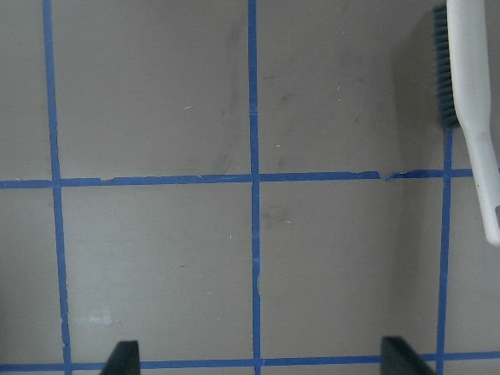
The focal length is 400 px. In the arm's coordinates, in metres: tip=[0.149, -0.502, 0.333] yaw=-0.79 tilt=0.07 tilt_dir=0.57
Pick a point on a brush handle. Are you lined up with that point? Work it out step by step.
Brush handle: at (478, 141)
Going straight down, the gripper lands at: (237, 241)
Error right in the image ≈ 0.260 m
Error up in the image ≈ 0.112 m
Image right, in the arm's axes = (cos(yaw), sin(yaw)) = (cos(-0.79), sin(-0.79)) = (0.704, -0.710)
Image up, in the arm's axes = (-sin(yaw), cos(yaw)) = (0.710, 0.704)
Move = error right × image right + error up × image up = 0.260 × (0.704, -0.710) + 0.112 × (0.710, 0.704) = (0.263, -0.106) m
Goal = tip + move = (0.149, -0.502) + (0.263, -0.106) = (0.412, -0.608) m
Distance to move = √(0.263² + (-0.106)²) = 0.284 m
Lined up (within 0.02 m)? 0.284 ≥ 0.02, so no
